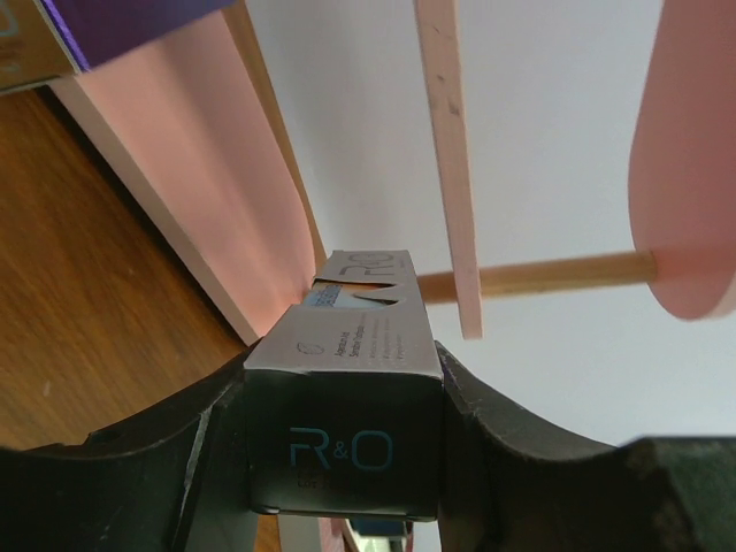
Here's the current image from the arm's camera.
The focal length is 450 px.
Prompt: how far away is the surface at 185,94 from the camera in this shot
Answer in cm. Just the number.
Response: 27.9

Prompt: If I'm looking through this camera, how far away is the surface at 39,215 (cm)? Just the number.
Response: 20.4

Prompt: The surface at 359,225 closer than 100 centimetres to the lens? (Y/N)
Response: Y

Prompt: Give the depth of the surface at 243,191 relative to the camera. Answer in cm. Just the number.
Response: 34.4

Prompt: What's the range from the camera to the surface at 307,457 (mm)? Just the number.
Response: 108

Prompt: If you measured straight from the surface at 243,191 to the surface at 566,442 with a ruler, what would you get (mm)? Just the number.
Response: 317

